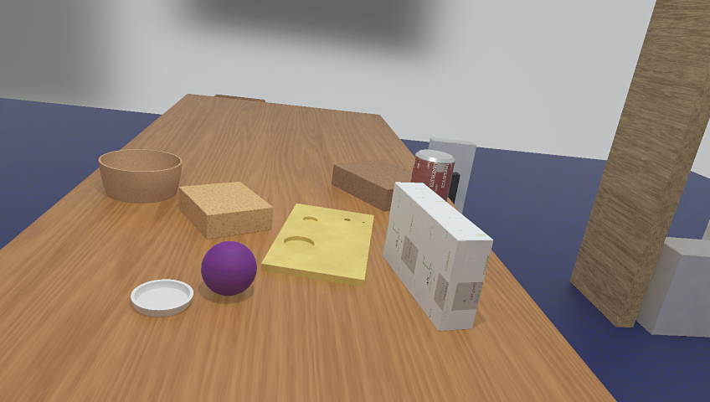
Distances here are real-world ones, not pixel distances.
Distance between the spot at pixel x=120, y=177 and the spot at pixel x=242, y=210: 0.189 m
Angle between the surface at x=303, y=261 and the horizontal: 0°
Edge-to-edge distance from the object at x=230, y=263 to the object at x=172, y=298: 0.013 m
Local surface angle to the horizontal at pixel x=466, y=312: 90°
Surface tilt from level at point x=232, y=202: 0°
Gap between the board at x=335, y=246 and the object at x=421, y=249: 0.019 m
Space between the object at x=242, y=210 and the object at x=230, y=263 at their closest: 0.103 m
